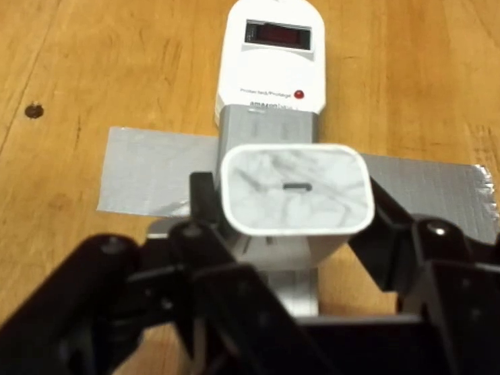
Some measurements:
Operator: How far should the jaws open to grab the small white charger block at pixel (296, 189)?
Robot: 4.3 centimetres
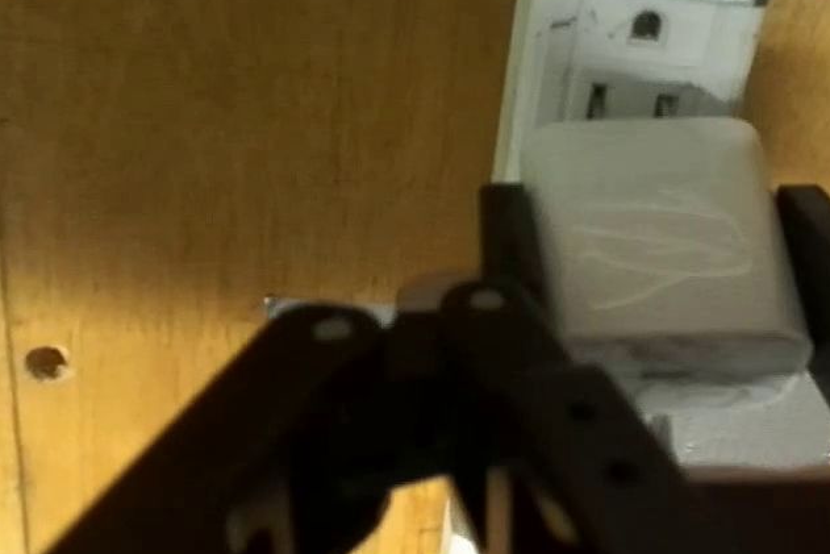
Operator: How far should the jaws open to grab the small white block-shaped adapter at pixel (672, 290)?
Robot: 3.9 centimetres
